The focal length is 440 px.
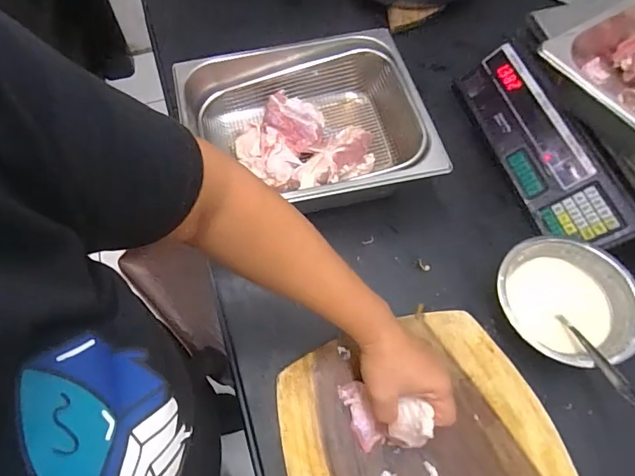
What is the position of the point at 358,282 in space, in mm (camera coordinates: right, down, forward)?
(35, 41, 407)

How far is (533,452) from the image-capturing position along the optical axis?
0.493m

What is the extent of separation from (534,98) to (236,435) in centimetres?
101.3

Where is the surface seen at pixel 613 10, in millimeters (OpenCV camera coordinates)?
(345, -269, 562)

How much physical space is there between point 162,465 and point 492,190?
22.59 inches

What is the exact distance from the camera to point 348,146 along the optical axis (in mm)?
618

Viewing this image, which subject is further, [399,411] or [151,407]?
[399,411]

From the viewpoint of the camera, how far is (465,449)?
490 mm

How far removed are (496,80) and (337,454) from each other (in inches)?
22.25

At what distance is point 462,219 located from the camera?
633mm

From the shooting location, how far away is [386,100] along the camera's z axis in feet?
2.256

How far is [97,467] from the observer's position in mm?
176

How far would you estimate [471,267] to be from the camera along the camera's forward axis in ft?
1.953

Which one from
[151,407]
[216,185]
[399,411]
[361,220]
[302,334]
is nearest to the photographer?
[151,407]

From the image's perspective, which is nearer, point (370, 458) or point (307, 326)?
point (370, 458)

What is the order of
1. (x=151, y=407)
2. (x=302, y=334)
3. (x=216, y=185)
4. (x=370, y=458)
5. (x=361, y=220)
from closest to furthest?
(x=151, y=407), (x=216, y=185), (x=370, y=458), (x=302, y=334), (x=361, y=220)

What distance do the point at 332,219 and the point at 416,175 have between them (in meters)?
0.132

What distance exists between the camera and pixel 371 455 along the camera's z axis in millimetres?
475

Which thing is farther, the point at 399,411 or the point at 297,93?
the point at 297,93

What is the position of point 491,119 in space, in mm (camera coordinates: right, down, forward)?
(252, -175, 679)

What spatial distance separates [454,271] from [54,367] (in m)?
0.514

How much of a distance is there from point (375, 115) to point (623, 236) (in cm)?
34.9

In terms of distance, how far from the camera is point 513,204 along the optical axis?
0.632 m
